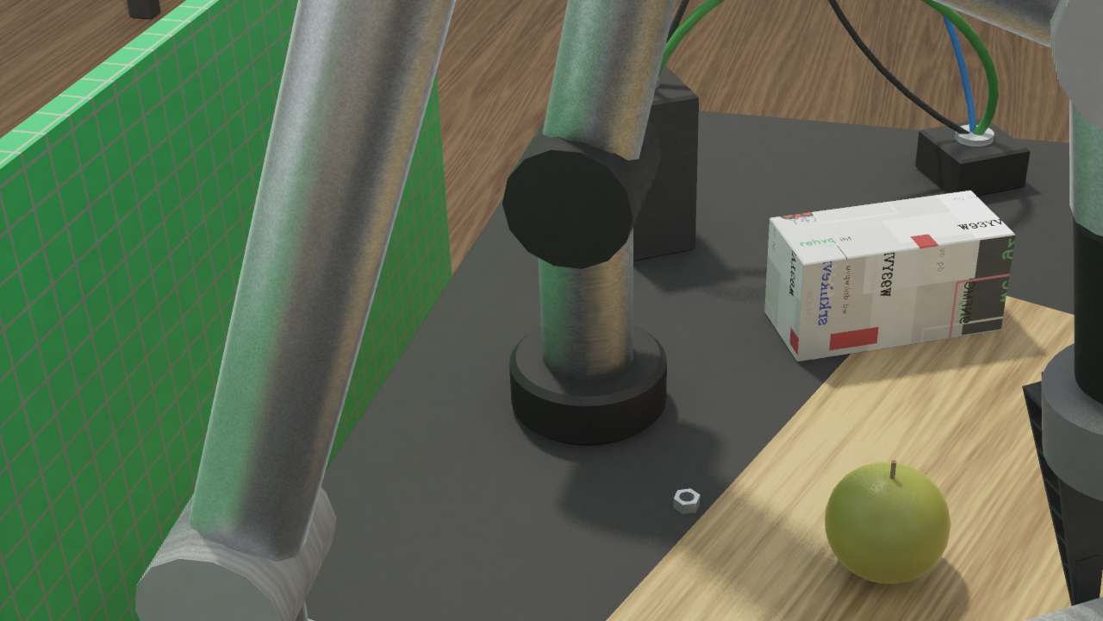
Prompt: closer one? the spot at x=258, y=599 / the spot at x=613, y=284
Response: The spot at x=258, y=599 is closer to the camera.

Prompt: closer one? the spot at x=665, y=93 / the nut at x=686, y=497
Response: The nut at x=686, y=497 is closer to the camera.

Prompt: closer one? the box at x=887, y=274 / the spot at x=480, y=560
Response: The spot at x=480, y=560 is closer to the camera.

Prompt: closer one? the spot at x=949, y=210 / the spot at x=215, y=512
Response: The spot at x=215, y=512 is closer to the camera.

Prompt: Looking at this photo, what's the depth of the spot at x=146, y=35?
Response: 87.5 centimetres, roughly.

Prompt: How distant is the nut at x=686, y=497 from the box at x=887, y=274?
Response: Close to 20.3 centimetres.

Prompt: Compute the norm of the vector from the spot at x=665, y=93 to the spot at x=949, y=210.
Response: ~20.0 centimetres

